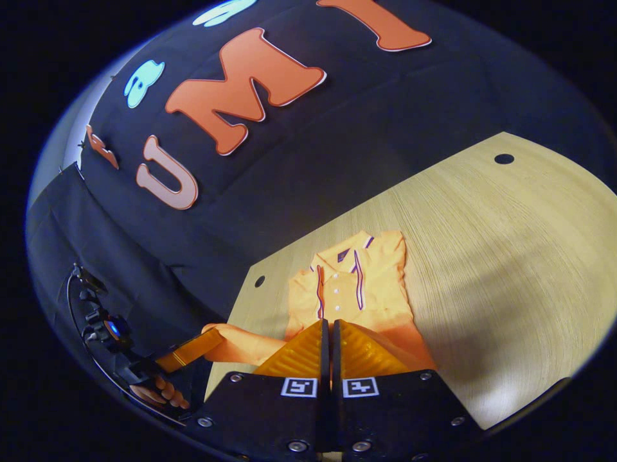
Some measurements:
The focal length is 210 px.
**Give me the range from the camera to the shirt located at (358, 289). Measure in m. Digits only.**
0.329

**For this image, determine the depth of the spot at pixel (393, 276). Measure in m. Digits only.**
0.299

**the depth at the spot at pixel (473, 356), in m? Digits only.**
0.132

**how far between the spot at pixel (393, 276) and the shirt located at (358, 289)
Measure in m. Digits only.**
0.065

**At what distance from the camera does the spot at pixel (261, 138) appear, in m? Digits only.**
0.452

**How far is the spot at pixel (304, 371) from me, looking through this camera, in m? Digits only.**
0.077

**How far from the camera would you say the spot at pixel (215, 283) is, in m? Digits only.**
0.868

